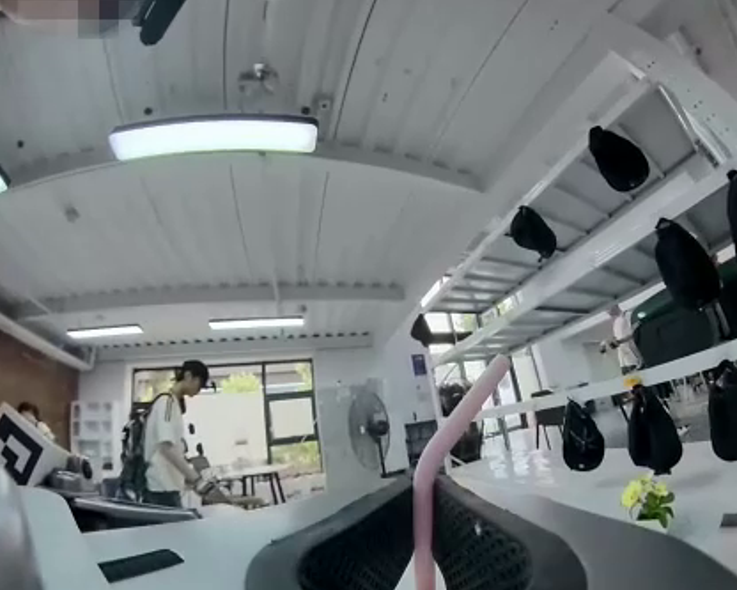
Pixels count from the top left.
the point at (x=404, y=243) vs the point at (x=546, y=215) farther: the point at (x=404, y=243)
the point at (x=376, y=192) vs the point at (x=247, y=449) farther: the point at (x=247, y=449)
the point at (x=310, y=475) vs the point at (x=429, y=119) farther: the point at (x=310, y=475)
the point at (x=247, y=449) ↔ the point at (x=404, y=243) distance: 417 centimetres
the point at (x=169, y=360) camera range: 449 centimetres
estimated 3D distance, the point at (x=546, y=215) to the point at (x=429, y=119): 114 centimetres
